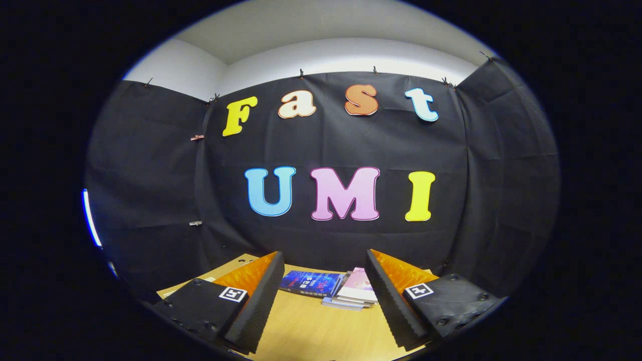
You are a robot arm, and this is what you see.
how far away is the spot at 374,206 from the camera in this shot
(A) 18 inches (B) 33 inches
(B)
From the camera's point of view, how much farther is the spot at 189,138 than the spot at 449,261?
(A) 7 inches (B) 15 inches
(A)
Estimate the distance between the camera and the spot at 452,118.
(A) 42 inches (B) 29 inches
(B)
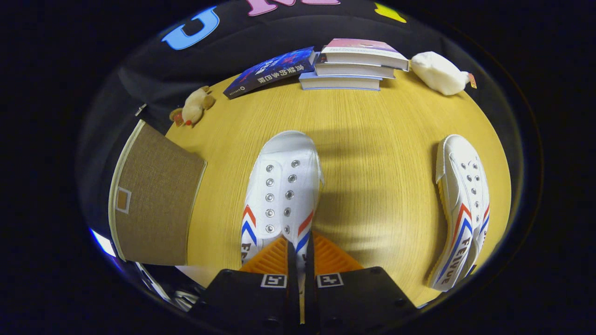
how far away is the wooden table at 373,139 from the camera in this shot
(A) 8 inches (B) 15 inches
(A)
From the camera's point of view, how much farther is the spot at 364,138 than the white canvas shoe at 283,186?
(A) 19 inches (B) 9 inches (C) 2 inches (D) 4 inches
(C)
Estimate the distance between the camera and the spot at 214,151.
(A) 5 inches (B) 11 inches
(B)
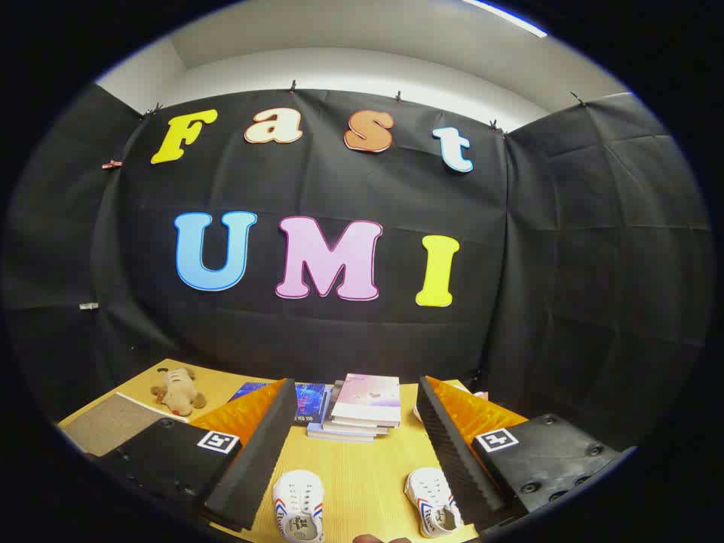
how far away is the plush toy at 179,391 from the camera in this shot
(A) 77 inches (B) 9 inches (C) 38 inches (D) 18 inches
(D)
From the camera's point of view, how much farther is the spot at 270,342 than the spot at 375,380?
(A) 14 inches (B) 7 inches (C) 28 inches
(B)
Estimate the distance between the camera and the spot at 372,299.
(A) 13 inches (B) 8 inches (C) 21 inches (D) 34 inches
(D)
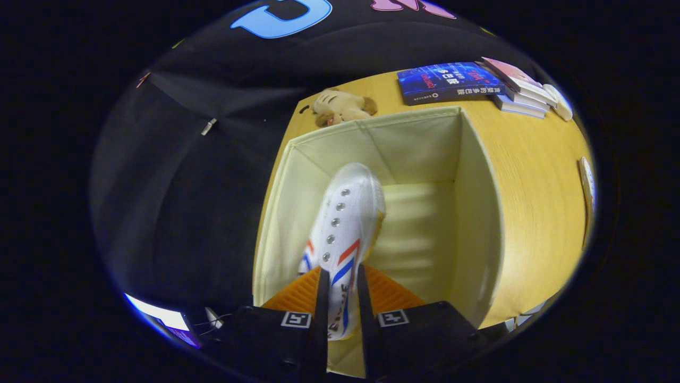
how far away is the plush toy at 342,106 from the camera in this shot
(A) 14 inches (B) 8 inches
(A)
From the camera's point of view, how much farther is the spot at 405,85 than the spot at 349,268?
(A) 8 inches (B) 15 inches
(A)
Estimate the distance between the camera and the spot at 390,259.
(A) 10 inches (B) 15 inches
(A)
